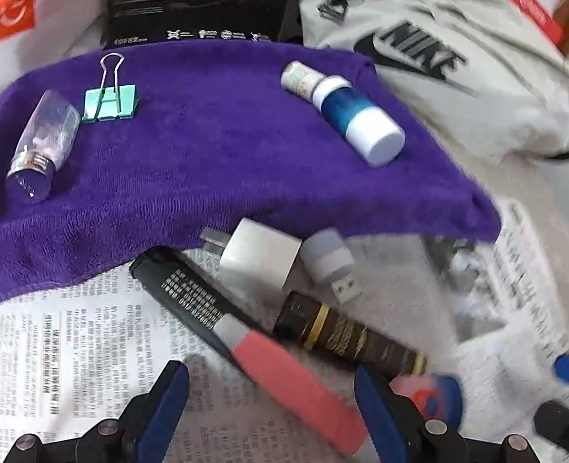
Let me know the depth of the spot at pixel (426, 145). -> About 210mm.
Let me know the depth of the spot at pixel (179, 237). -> About 132mm.
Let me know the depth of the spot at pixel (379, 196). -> About 150mm.
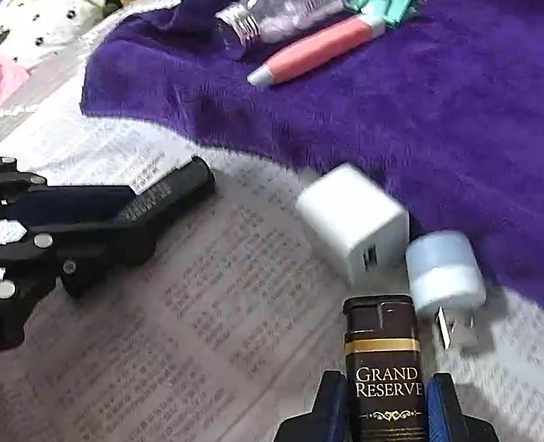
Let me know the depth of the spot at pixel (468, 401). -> About 108mm.
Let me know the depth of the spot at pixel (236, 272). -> About 155mm.
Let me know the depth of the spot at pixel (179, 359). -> About 139mm.
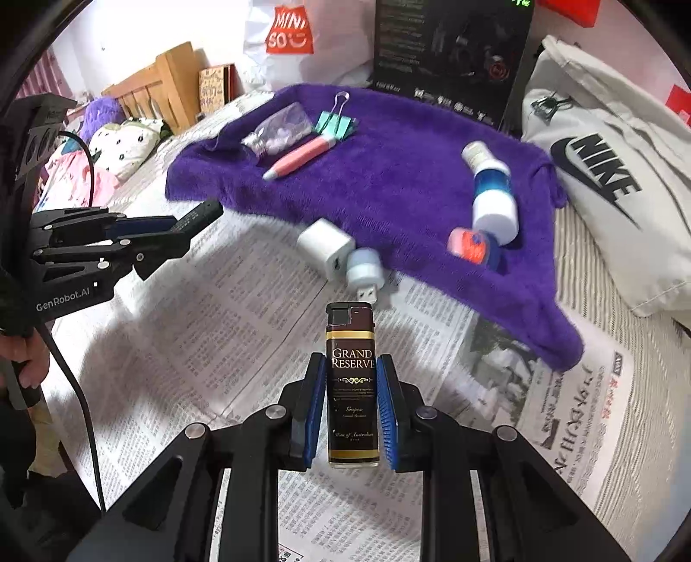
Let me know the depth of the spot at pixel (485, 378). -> About 148mm.
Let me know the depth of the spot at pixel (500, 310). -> About 150mm.
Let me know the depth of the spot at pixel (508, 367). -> About 150mm.
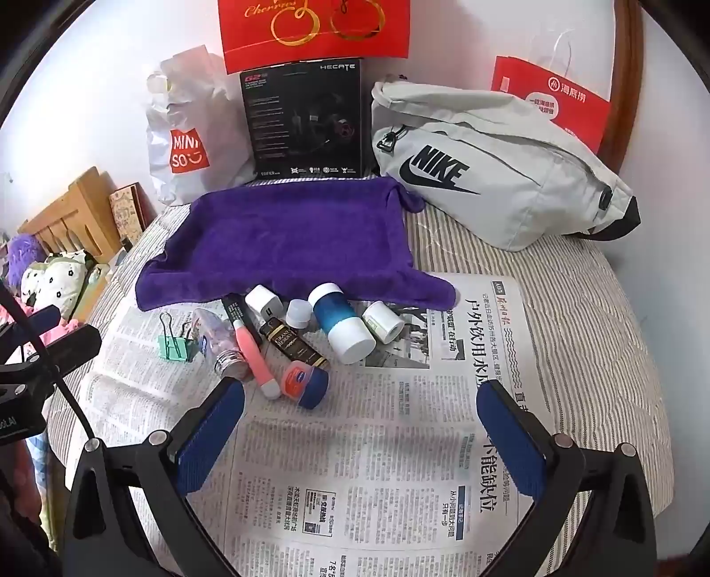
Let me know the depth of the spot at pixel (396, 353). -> About 255mm.
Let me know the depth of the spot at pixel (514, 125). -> About 259mm.
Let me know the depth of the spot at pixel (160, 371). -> About 235mm.
